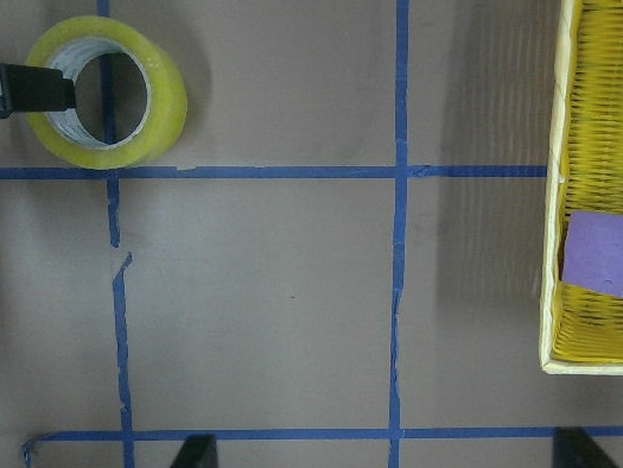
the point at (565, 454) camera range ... 13.3 cm
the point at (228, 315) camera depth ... 48.5 cm
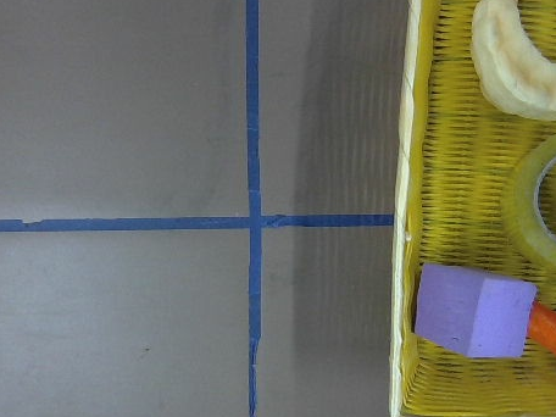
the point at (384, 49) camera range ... 46.2 cm
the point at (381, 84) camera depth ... 46.5 cm
